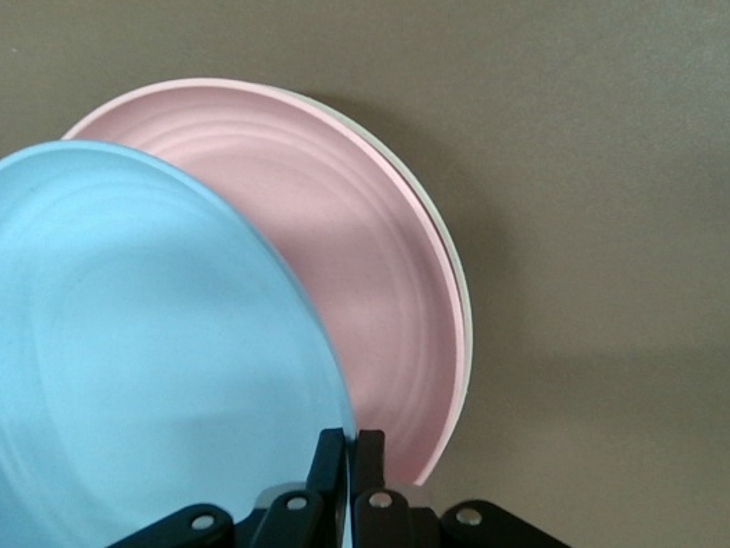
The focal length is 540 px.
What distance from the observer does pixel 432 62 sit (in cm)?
21.2

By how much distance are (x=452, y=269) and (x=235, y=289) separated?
8.2 cm

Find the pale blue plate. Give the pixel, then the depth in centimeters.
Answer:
[120,360], 21.3 centimeters

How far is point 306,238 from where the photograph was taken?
22.8 centimetres

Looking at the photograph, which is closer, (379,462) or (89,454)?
(379,462)

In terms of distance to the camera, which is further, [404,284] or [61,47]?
[61,47]

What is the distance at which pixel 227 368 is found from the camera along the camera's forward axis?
200mm

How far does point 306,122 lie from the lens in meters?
0.210

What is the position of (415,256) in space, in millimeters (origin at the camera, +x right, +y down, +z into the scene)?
(20, -7, 215)

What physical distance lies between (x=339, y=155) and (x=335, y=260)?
0.044 m

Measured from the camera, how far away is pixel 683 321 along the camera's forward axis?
205mm

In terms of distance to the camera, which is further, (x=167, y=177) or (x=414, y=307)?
(x=414, y=307)

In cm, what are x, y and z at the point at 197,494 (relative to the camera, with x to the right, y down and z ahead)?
(-6.5, 8.6, 21.1)

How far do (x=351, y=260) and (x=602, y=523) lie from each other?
15.8 centimetres

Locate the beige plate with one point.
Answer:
(437, 224)

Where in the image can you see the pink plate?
[357,291]

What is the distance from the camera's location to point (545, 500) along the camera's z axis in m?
0.235

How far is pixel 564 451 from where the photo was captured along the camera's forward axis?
0.746 feet

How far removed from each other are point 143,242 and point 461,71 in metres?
0.137

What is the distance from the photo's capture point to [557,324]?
21.9 centimetres
